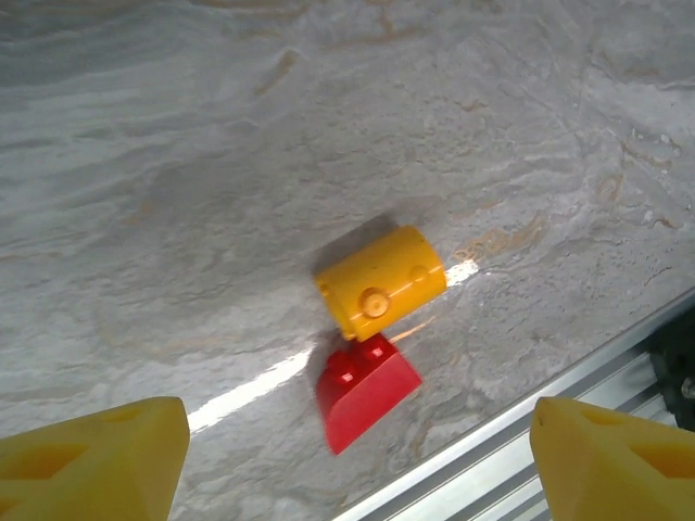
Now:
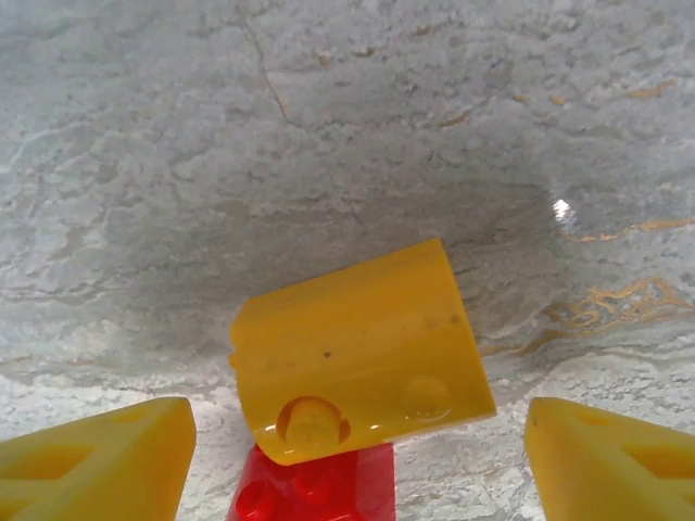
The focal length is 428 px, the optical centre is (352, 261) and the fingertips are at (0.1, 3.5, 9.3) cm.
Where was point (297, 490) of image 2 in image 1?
[366, 355]
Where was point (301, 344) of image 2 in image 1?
[360, 268]
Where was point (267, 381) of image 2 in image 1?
[349, 286]
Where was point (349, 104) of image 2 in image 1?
[353, 171]
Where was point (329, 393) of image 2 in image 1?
[379, 283]
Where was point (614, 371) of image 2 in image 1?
[492, 281]
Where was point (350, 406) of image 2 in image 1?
[389, 287]
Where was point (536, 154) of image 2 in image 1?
[431, 182]
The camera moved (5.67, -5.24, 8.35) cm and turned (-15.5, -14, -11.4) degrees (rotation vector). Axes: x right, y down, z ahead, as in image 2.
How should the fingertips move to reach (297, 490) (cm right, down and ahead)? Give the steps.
Match in image 1: (366, 355)
Lens distortion: small
With the camera's turn undone = (366, 355) rotated by (15.5, 14, 11.4) degrees = (464, 251)
Shift in y = 251 - 490 = -239 px
Pixels from centre = 251 - 261 = -10 px
Depth = (focal length * move down - pixels from centre * move ahead) / shift = (428 * (-5.24) - (-10) * 8.35) / (-239) = (-2242.72 - (-83.5)) / (-239) = -2159.22 / (-239) = 9.0 cm
Right of the camera = (x - centre x) * depth / focal length = (297 - 352) * 9.0 / 428 = -1.2 cm
Down from the camera = (y - centre y) * depth / focal length = (490 - 261) * 9.0 / 428 = 4.8 cm
Offset = (right, down, depth) - fingertips = (-1.2, 4.8, 9.0) - (0.1, 3.5, 9.3) = (-1.3, 1.3, -0.3) cm
Between the fingers? maybe
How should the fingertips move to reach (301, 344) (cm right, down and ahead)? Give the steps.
Match in image 1: (360, 268)
Lens distortion: small
With the camera's turn undone = (360, 268) rotated by (15.5, 14, 11.4) degrees = (480, 161)
Shift in y = 161 - 344 = -183 px
Pixels from centre = 161 - 261 = -100 px
Depth = (focal length * move down - pixels from centre * move ahead) / shift = (428 * (-5.24) - (-100) * 8.35) / (-183) = (-2242.72 - (-835)) / (-183) = -1407.72 / (-183) = 7.7 cm
Right of the camera = (x - centre x) * depth / focal length = (301 - 352) * 7.7 / 428 = -0.9 cm
Down from the camera = (y - centre y) * depth / focal length = (344 - 261) * 7.7 / 428 = 1.5 cm
Offset = (right, down, depth) - fingertips = (-0.9, 1.5, 7.7) - (0.1, 3.5, 9.3) = (-1.0, -2.0, -1.6) cm
Between the fingers? no
